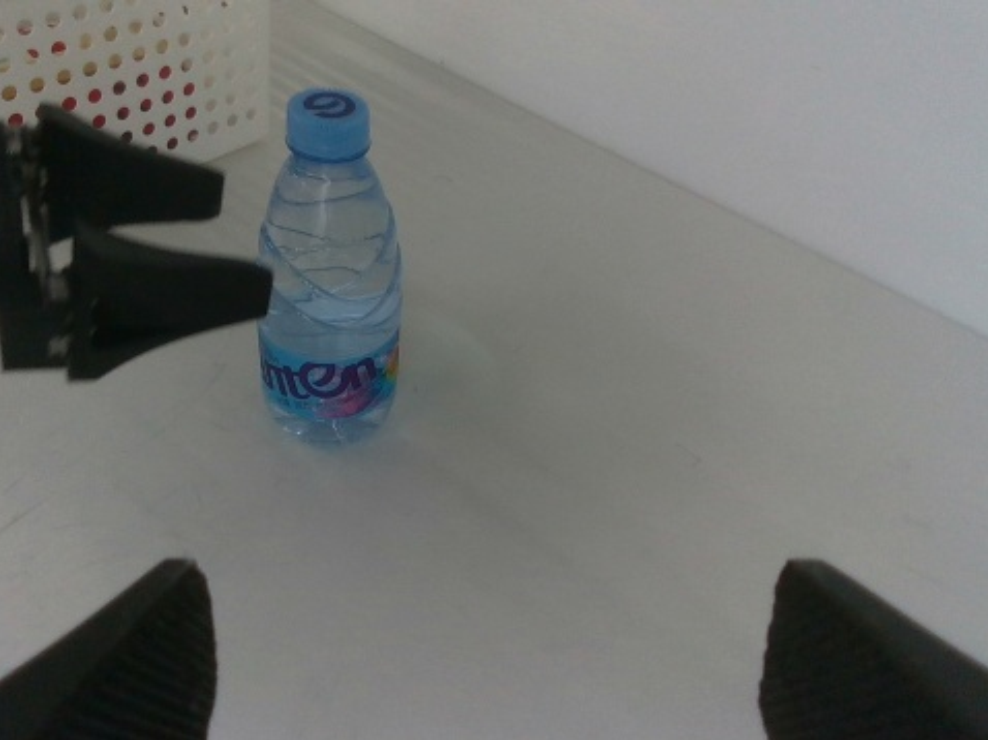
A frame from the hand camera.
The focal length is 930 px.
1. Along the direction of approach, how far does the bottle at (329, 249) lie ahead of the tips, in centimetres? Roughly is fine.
26
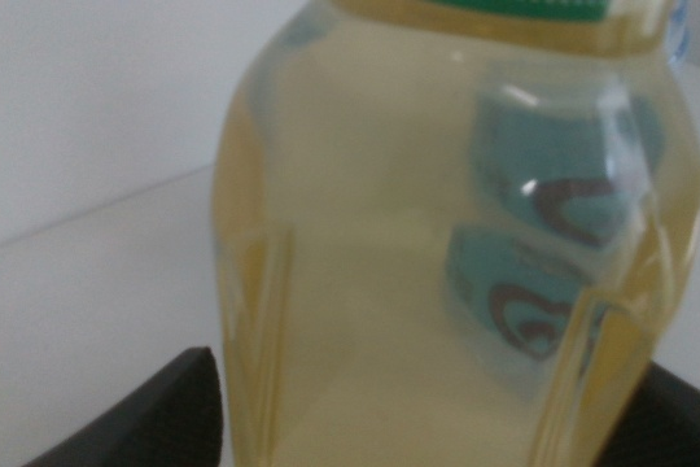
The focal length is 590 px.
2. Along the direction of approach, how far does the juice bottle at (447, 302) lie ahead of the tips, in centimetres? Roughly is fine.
13
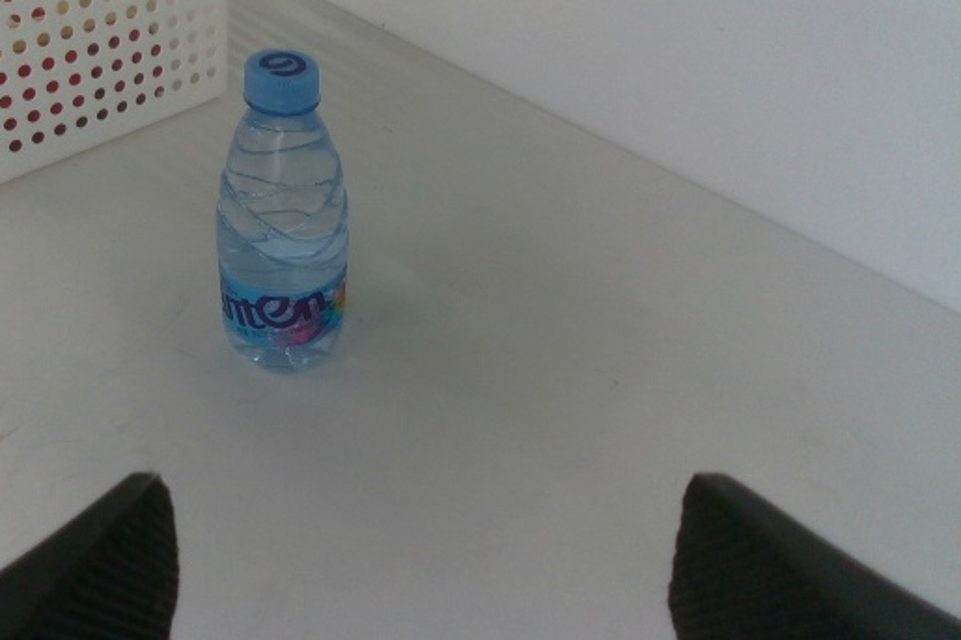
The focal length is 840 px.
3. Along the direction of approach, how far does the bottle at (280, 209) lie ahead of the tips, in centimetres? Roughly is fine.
27
